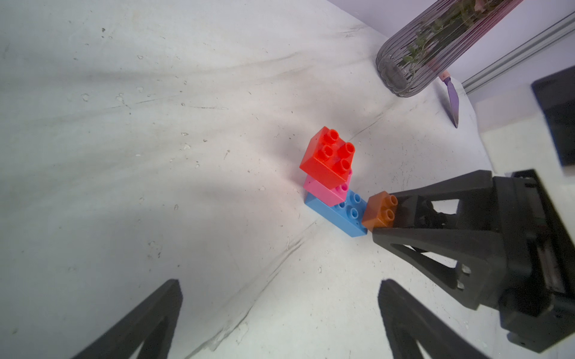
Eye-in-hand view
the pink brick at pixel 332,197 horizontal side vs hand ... Right.
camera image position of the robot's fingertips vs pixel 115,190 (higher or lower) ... Lower.
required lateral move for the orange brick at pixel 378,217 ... Right.
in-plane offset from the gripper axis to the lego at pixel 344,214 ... Right 5.7 cm and down 2.6 cm.
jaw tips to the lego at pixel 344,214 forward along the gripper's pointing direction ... 8.9 cm.
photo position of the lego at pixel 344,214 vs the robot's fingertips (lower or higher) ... Higher.
